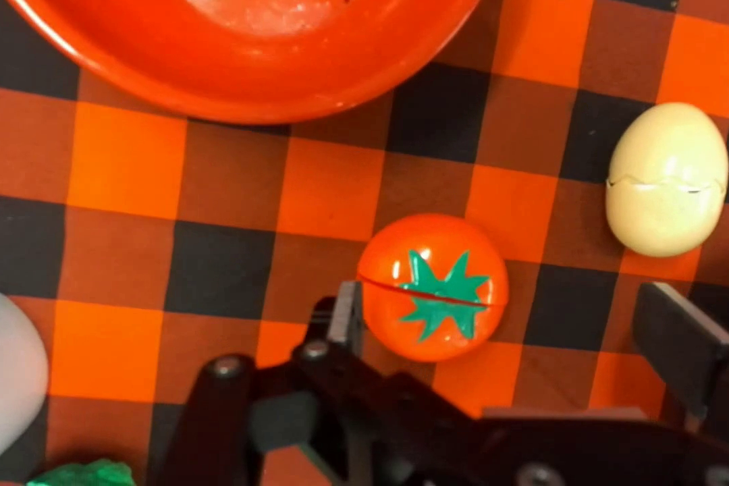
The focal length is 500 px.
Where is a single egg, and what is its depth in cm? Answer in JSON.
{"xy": [667, 179], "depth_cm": 19.2}
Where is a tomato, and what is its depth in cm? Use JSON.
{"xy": [435, 287], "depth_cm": 18.4}
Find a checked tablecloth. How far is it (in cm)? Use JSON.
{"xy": [224, 269], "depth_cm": 21.0}
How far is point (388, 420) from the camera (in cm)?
8.8
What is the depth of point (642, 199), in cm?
19.8
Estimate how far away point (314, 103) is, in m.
0.157
